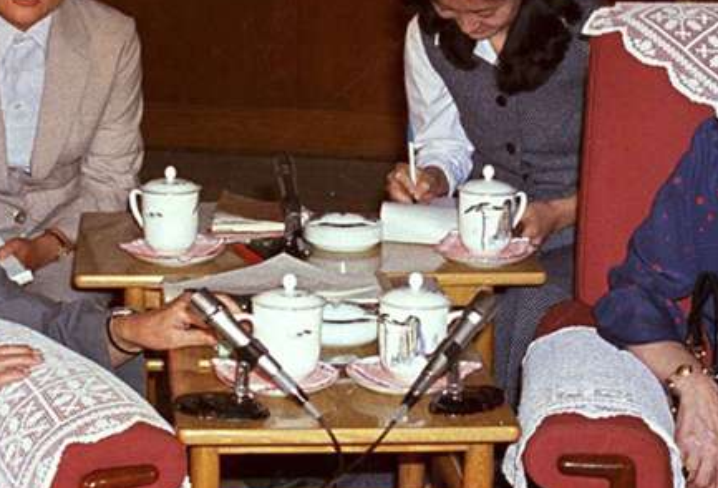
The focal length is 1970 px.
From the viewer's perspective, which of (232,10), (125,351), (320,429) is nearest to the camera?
(320,429)

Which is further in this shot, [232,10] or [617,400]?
[232,10]

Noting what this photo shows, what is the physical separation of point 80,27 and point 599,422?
62.6 inches

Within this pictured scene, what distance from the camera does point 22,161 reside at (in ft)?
12.1

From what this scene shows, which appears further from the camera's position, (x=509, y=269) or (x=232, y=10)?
(x=232, y=10)

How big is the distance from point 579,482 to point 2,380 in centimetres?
76

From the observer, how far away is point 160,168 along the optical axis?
719 cm

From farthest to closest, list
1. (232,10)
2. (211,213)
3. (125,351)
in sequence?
(232,10) → (211,213) → (125,351)

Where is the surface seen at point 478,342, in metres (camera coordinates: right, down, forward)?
(0.18, 0.15, 3.04)

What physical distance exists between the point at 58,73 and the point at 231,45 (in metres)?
3.82

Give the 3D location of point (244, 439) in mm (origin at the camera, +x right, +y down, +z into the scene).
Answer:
(-138, 235, 2371)

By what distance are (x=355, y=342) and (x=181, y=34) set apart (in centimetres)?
487

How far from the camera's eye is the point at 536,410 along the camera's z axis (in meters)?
2.55

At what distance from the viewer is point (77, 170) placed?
3751mm

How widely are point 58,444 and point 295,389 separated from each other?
299mm

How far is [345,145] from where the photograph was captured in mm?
7435

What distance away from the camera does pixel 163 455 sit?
2387 millimetres

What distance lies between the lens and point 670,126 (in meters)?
3.13

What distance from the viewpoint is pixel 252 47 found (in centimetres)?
743

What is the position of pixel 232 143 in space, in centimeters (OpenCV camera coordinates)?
(-48, -38, 747)

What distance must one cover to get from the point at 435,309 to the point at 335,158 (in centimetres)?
495

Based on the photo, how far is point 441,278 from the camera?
305cm

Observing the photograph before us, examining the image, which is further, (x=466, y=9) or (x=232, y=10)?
(x=232, y=10)
